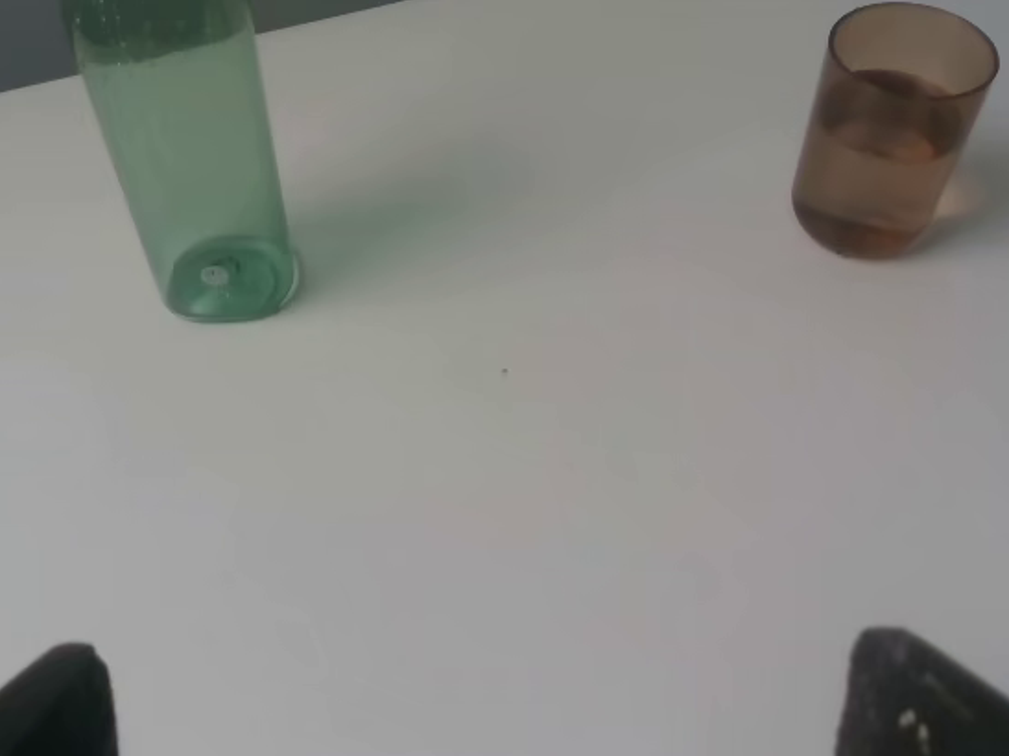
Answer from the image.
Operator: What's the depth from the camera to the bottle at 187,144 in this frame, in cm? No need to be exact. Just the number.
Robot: 44
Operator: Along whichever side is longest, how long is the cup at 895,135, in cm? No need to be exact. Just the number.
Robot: 11
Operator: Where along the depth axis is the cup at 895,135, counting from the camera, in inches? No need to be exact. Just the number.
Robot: 18
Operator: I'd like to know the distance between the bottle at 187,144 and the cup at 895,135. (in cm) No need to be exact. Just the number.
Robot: 29
